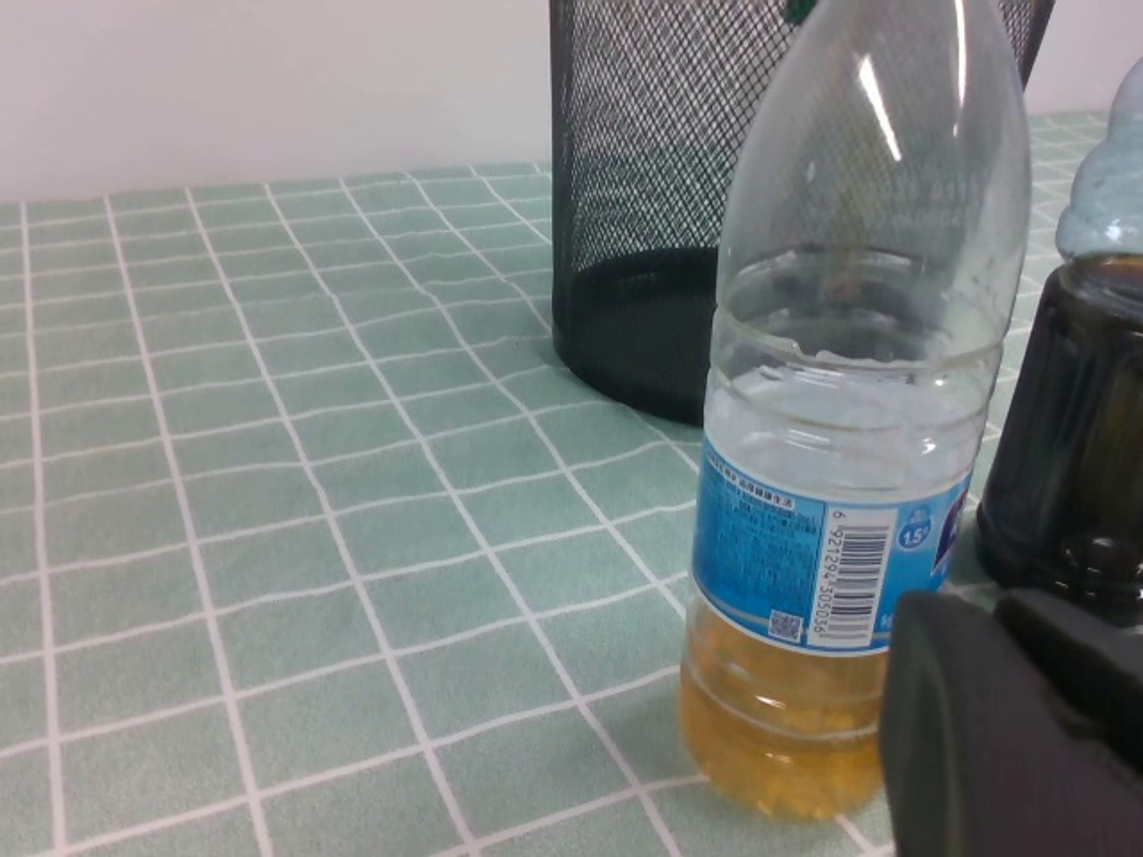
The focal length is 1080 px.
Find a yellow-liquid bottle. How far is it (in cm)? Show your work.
Position in the image: (856, 445)
Endpoints: (708, 378), (984, 424)
Size in the image = √((984 - 708)² + (424 - 378)²) = 280 px
Real size ≈ 6.0 cm
Distance = focal length · real size / size in the image = 1080 · 6.0 / 280 = 23.1 cm
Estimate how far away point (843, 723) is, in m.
0.265
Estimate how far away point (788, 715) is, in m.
0.265
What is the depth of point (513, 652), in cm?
34.0
